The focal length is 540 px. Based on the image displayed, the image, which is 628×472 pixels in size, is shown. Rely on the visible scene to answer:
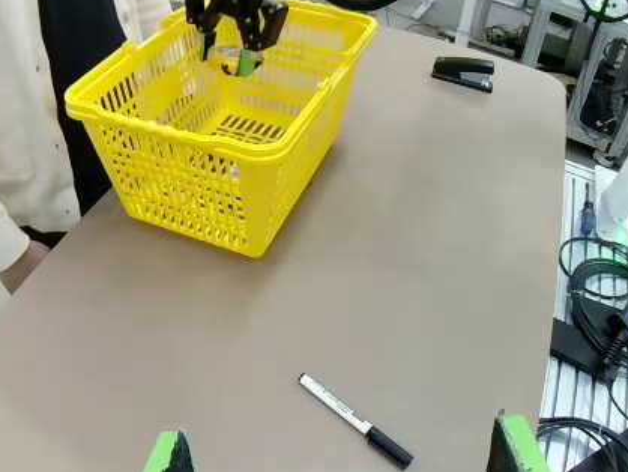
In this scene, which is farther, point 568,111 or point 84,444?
point 568,111

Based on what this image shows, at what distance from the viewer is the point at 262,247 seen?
2.020 feet

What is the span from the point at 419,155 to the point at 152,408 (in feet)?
1.73

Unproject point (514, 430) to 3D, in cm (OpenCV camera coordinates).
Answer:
(4.9, 4.7, 11.9)

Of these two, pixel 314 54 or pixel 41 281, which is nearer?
pixel 41 281

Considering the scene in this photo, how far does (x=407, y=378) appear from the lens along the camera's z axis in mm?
540

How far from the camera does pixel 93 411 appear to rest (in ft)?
1.60

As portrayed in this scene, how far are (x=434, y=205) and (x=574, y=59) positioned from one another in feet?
8.47

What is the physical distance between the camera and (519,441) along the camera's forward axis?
11.5 cm

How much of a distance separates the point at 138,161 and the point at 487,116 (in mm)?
614

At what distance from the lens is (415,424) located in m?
0.50

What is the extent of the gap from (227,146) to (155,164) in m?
0.11

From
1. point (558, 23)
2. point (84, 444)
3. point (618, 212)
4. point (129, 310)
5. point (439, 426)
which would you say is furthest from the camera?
point (558, 23)

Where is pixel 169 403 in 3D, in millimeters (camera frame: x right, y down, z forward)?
(-142, 162, 501)

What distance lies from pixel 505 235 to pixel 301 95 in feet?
1.17

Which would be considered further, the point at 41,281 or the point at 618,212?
the point at 618,212

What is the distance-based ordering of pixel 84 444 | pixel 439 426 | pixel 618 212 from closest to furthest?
pixel 84 444, pixel 439 426, pixel 618 212

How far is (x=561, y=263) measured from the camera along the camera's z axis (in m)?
0.87

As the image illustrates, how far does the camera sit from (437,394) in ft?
1.73

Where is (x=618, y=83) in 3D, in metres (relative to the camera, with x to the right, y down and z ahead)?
(1.565, -0.812, 2.438)

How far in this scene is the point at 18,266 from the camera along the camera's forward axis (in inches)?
25.98

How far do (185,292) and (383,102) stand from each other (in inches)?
19.48

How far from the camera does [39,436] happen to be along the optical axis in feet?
1.51
